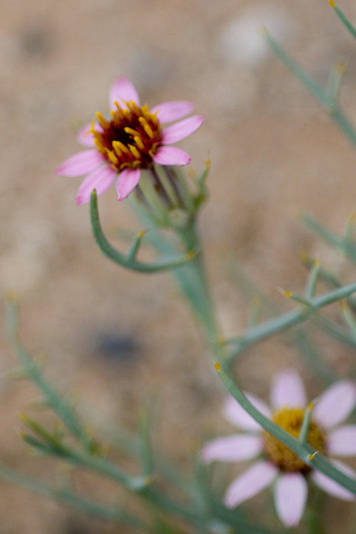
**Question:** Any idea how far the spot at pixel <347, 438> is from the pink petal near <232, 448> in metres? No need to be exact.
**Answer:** roughly 0.02 m

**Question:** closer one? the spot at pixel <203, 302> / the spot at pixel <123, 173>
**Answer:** the spot at pixel <123, 173>

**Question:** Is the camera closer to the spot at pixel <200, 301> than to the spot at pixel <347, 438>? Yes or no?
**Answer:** no

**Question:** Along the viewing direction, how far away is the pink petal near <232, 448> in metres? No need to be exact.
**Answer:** roughly 0.17 m

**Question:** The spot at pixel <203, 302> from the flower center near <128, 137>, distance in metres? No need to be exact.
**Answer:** roughly 0.05 m

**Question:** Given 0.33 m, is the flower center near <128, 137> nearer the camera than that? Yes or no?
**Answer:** yes

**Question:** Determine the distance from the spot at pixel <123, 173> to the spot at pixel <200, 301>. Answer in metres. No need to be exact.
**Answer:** roughly 0.05 m

